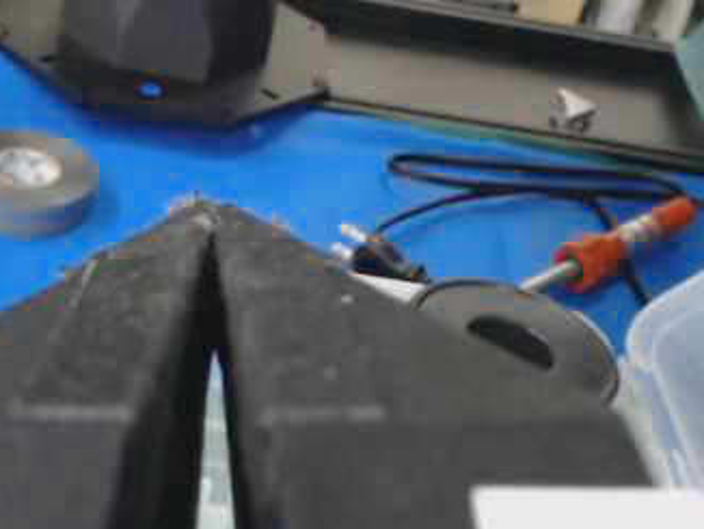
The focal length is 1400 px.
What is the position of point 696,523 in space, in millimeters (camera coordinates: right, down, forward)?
(19, 14, 81)

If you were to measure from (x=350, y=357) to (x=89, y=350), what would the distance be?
0.020m

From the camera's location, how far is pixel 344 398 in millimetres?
96

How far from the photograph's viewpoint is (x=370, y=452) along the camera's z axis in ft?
0.287

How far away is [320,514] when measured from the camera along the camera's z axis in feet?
0.270

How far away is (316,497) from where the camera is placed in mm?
83

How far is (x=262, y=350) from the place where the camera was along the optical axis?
0.353 feet

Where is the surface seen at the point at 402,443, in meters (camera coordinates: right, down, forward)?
(0.003, 0.011, 0.089)

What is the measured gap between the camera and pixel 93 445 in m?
0.089

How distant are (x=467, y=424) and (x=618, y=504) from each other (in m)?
0.013

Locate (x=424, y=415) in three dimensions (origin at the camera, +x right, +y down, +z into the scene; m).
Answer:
(0.005, 0.010, 0.093)

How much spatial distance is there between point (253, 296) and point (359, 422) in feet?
0.109

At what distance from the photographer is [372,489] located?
0.273 ft

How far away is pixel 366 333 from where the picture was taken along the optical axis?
4.33 inches

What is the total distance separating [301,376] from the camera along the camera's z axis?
10.1cm
